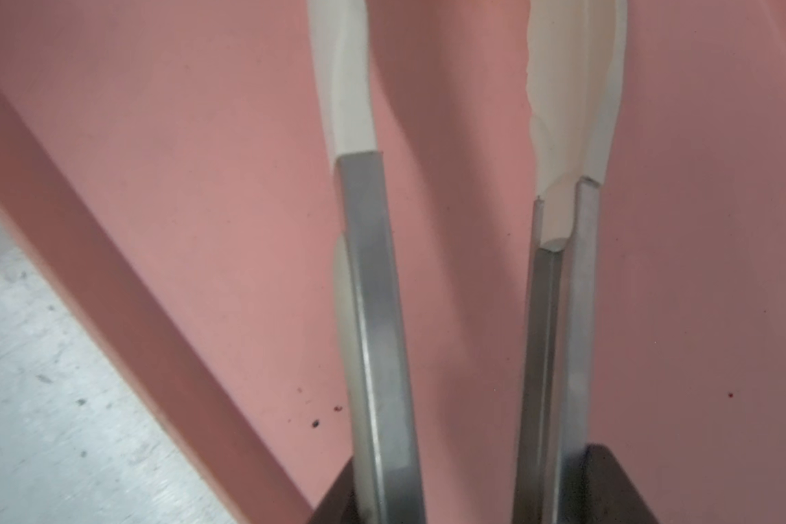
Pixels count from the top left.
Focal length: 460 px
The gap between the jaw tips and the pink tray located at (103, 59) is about 4.9 inches.
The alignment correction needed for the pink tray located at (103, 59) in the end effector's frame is 3.5 inches to the left and 2.7 inches up.
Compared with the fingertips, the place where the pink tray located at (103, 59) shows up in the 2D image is higher.
